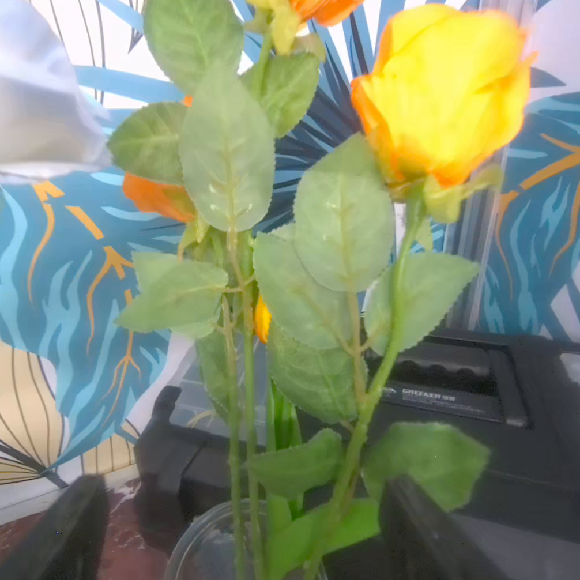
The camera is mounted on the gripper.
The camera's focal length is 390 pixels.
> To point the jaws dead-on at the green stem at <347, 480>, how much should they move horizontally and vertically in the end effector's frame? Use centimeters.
Right 4.5 cm; down 5.9 cm.
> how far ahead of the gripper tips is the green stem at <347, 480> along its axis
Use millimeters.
Approximately 48 mm.
